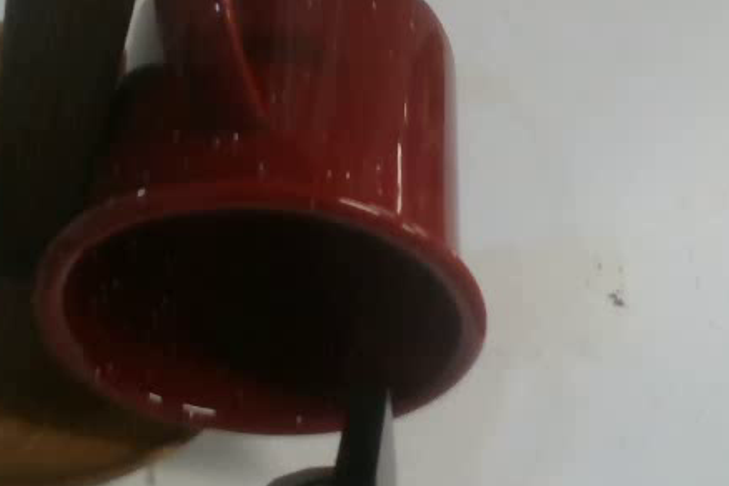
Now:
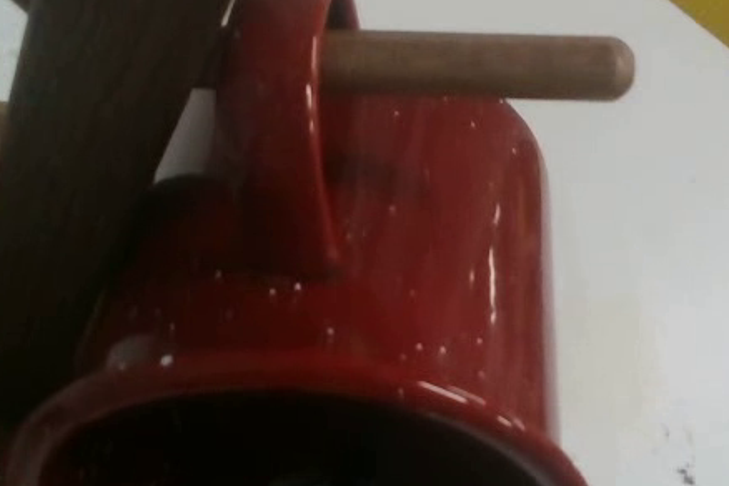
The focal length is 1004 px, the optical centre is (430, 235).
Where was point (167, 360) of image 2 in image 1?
[142, 192]
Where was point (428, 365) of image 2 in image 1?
[334, 184]
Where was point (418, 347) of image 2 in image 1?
[331, 173]
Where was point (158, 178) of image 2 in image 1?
[129, 69]
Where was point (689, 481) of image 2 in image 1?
[620, 304]
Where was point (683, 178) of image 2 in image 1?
[614, 45]
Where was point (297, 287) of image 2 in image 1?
[235, 136]
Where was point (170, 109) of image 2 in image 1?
[124, 7]
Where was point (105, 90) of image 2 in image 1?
out of view
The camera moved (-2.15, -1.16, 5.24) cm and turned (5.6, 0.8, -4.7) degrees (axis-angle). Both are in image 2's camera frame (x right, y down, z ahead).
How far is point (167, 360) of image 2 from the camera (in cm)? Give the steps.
Same point in image 1: (142, 192)
Lens distortion: small
With the camera's turn undone = (142, 192) rotated by (-5.6, -0.8, 4.7) degrees = (127, 266)
Shift in y = 266 - 360 = -94 px
Pixels from centre = 266 - 235 = 31 px
Depth = (focal length × move down - pixels from centre × move ahead) / shift = (1004 × (-1.16) - 31 × 5.24) / (-94) = (-1164.64 - 162.44) / (-94) = -1327.08 / (-94) = 14.1 cm
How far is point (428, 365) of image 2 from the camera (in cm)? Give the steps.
Same point in image 1: (334, 184)
Lens distortion: small
With the camera's turn undone = (334, 184) rotated by (-5.6, -0.8, 4.7) degrees = (320, 274)
Shift in x = 320 - 428 = -108 px
Pixels from centre = 320 - 430 = -110 px
Depth = (focal length × move right - pixels from centre × move ahead) / shift = (1004 × (-2.15) - (-110) × 5.24) / (-108) = (-2158.6 - (-576.4)) / (-108) = -1582.2 / (-108) = 14.7 cm
